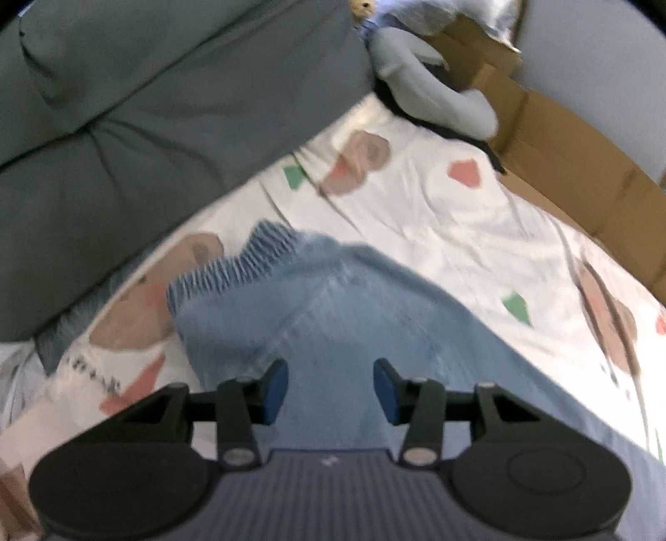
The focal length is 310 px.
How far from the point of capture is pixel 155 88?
0.761 ft

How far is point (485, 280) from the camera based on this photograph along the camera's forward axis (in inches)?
12.70

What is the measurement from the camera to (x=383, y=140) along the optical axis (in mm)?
438

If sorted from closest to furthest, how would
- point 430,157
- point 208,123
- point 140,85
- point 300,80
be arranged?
point 140,85 < point 208,123 < point 300,80 < point 430,157

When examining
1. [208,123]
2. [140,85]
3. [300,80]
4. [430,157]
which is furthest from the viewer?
[430,157]

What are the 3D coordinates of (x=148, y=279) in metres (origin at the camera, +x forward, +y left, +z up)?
(0.308, 0.210, 0.003)

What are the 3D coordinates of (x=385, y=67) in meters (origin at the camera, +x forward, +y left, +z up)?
(0.389, -0.081, 0.333)

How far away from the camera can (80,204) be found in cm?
22.5

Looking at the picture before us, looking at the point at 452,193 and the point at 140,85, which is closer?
the point at 140,85

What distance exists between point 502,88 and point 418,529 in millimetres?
672

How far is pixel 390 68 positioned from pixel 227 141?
274 mm

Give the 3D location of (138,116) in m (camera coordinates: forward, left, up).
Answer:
(0.235, 0.199, 0.170)

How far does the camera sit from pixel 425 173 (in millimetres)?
406

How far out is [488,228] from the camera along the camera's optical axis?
1.303 ft

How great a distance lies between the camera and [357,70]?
0.399m

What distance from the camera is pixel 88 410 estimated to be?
0.213 m

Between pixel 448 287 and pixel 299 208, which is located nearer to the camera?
pixel 448 287

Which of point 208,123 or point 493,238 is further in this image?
point 493,238

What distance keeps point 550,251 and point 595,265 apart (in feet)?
0.409

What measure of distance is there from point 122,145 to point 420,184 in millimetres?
373

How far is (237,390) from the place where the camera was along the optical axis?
88 mm

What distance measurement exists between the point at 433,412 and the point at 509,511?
4.0 cm

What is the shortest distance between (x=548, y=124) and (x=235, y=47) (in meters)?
0.585
